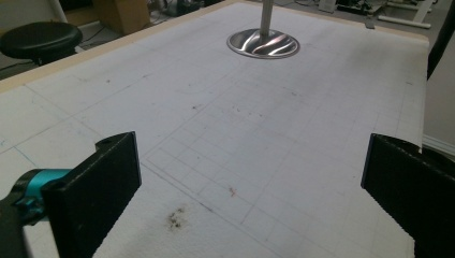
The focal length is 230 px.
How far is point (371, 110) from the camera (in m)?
0.320
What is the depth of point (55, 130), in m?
0.275
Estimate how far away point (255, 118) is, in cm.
29.9
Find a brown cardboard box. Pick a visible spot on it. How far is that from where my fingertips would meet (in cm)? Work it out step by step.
Where the fingertips would meet: at (247, 144), depth ≈ 11.4 cm
Brown cardboard box: at (123, 16), depth ≈ 197.5 cm
Forward = object depth - fingertip depth = 197.5 - 11.4 = 186.1 cm
Right of the fingertips ≈ -89.5 cm
Down from the fingertips ≈ -96.6 cm
Total distance = sqrt(forward^2 + right^2 + down^2) = sqrt(186.1^2 + (-89.5)^2 + (-96.6)^2) = 228.0 cm
